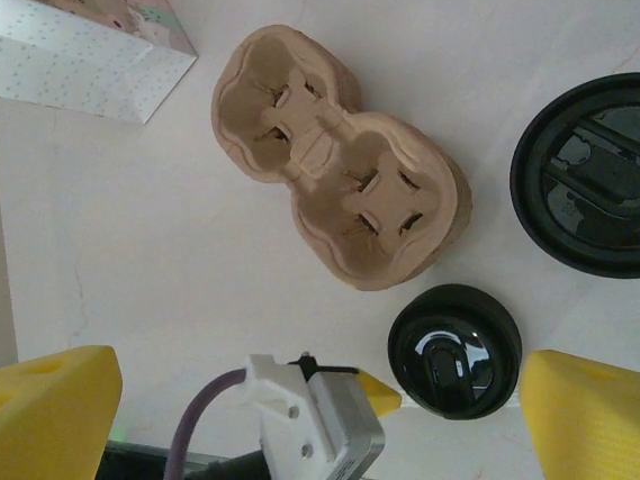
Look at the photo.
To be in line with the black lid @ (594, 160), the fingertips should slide 0.116 m to the right.
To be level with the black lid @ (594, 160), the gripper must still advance 0.108 m.
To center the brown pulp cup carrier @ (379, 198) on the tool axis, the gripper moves 0.045 m to the right and 0.067 m down.
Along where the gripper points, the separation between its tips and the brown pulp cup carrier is 0.229 m.
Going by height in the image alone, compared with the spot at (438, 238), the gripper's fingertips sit lower.
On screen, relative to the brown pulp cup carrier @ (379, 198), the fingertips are lower.
